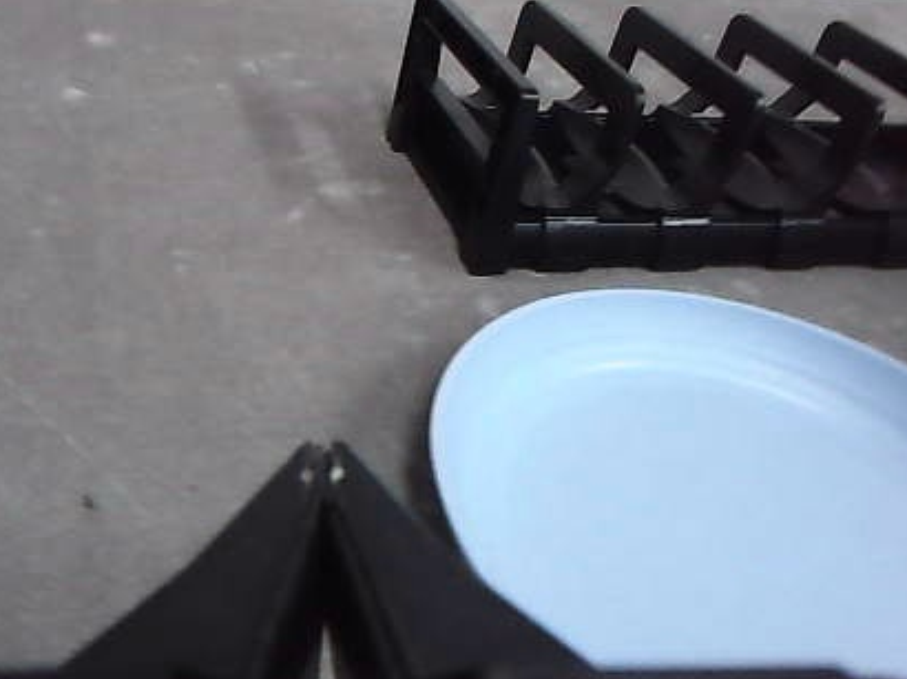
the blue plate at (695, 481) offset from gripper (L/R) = 4.6 inches to the right
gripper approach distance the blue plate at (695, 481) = 6.1 inches
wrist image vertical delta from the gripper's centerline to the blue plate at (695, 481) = 3.8 inches down
